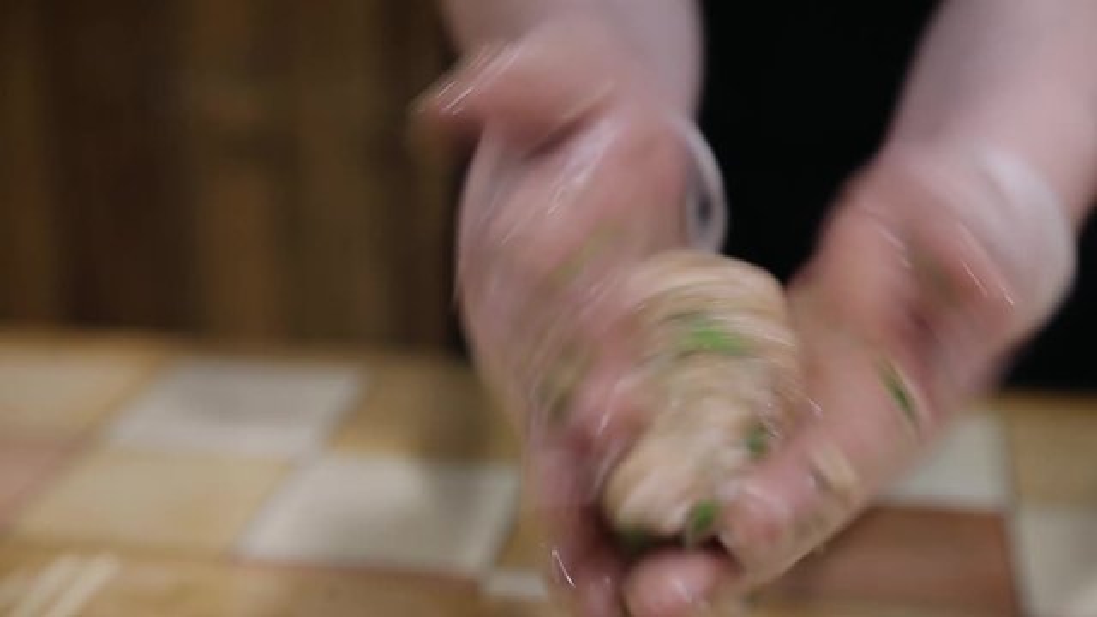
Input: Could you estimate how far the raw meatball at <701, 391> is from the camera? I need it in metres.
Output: Maybe 0.838 metres.
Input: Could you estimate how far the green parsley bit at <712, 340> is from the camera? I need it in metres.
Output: Maybe 0.848 metres.
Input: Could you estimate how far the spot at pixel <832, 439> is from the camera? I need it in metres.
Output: Maybe 0.849 metres.
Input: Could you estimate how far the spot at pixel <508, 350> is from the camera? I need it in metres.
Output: Maybe 0.911 metres.
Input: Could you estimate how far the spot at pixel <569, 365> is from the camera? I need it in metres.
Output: Maybe 0.862 metres.
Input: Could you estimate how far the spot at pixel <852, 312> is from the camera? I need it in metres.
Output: Maybe 0.870 metres.
